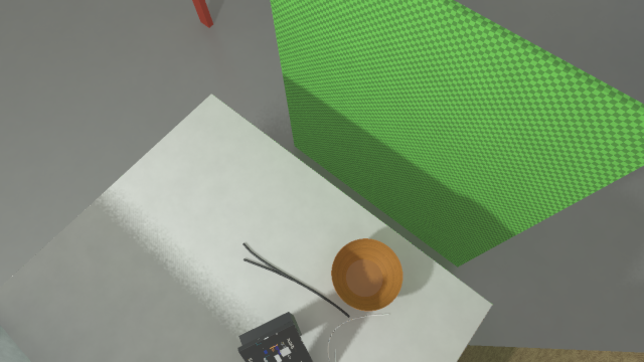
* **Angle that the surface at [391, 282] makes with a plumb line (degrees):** 32°
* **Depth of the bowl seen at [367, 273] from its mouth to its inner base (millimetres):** 76 millimetres
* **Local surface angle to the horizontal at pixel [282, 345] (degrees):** 54°
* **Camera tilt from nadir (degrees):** 22°
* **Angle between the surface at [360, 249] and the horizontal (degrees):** 58°
